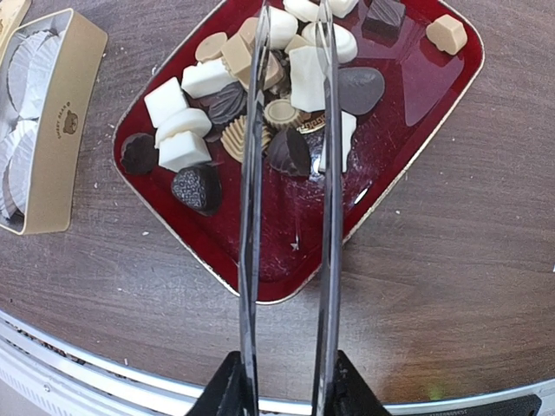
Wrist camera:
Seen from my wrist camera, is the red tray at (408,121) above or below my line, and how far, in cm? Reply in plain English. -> That's 7 cm up, gripper frame.
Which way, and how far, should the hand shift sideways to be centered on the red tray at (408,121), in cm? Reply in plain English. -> For the red tray at (408,121): 8 cm to the right.
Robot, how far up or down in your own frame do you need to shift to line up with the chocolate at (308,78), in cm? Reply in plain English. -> Roughly 9 cm up.
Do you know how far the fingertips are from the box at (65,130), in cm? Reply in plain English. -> Something like 23 cm.
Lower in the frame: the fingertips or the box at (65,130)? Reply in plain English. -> The fingertips are lower in the frame.
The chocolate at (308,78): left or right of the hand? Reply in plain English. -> Pretty sure it's right.
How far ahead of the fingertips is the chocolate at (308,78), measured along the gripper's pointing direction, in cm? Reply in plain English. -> 11 cm along the approach axis.
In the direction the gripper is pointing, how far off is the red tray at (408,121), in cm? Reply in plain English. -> 12 cm in the pointing direction.
